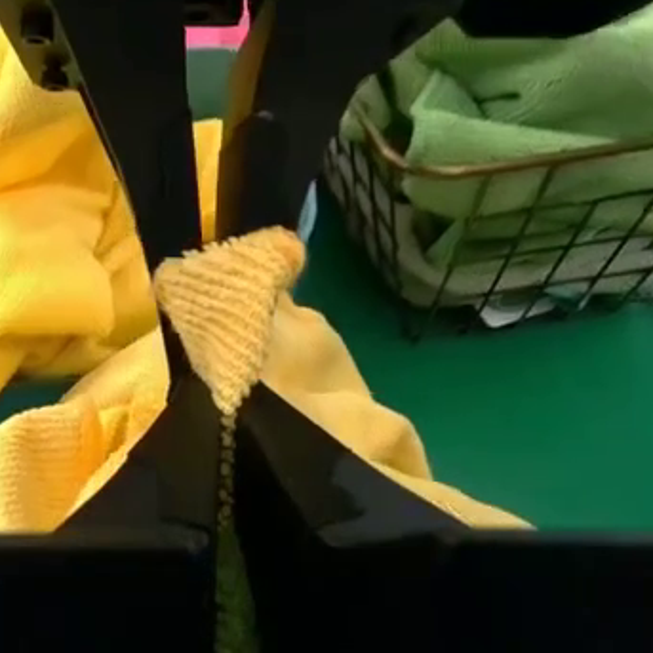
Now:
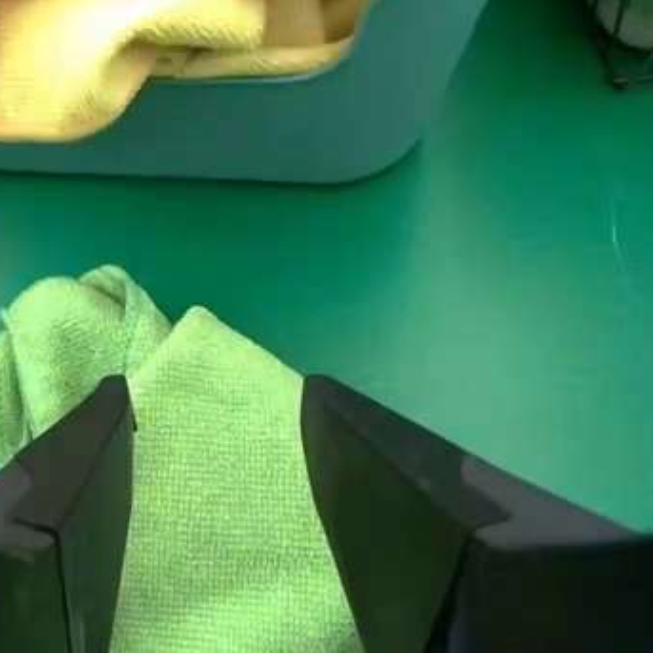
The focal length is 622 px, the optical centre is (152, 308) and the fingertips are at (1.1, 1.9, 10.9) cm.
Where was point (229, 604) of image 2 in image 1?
out of view
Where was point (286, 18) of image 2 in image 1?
[133, 305]
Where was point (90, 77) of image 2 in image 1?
out of view
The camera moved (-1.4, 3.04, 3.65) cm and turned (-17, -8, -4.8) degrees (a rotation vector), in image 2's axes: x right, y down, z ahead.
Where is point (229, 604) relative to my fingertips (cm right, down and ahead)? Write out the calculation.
Same point in image 1: out of view, so can't triangulate
Depth by eye ~ 18.5 cm
Right of the camera = (x - centre x) * depth / focal length = (229 - 152) * 18.5 / 622 = 2.3 cm
Down from the camera = (y - centre y) * depth / focal length = (604 - 308) * 18.5 / 622 = 8.8 cm
From the fingertips = (right, down, depth) - fingertips = (2.3, 8.8, 18.5) - (1.1, 1.9, 10.9) = (1.2, 6.9, 7.6) cm
Is that point where the fingertips would close? no
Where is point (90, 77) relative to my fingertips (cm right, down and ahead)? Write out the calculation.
Same point in image 1: out of view, so can't triangulate
Depth by eye ~ 20.5 cm
Right of the camera = (x - centre x) * depth / focal length = (90 - 152) * 20.5 / 622 = -2.0 cm
Down from the camera = (y - centre y) * depth / focal length = (77 - 308) * 20.5 / 622 = -7.6 cm
From the fingertips = (right, down, depth) - fingertips = (-2.0, -7.6, 20.5) - (1.1, 1.9, 10.9) = (-3.1, -9.5, 9.6) cm
Is that point where the fingertips would close? no
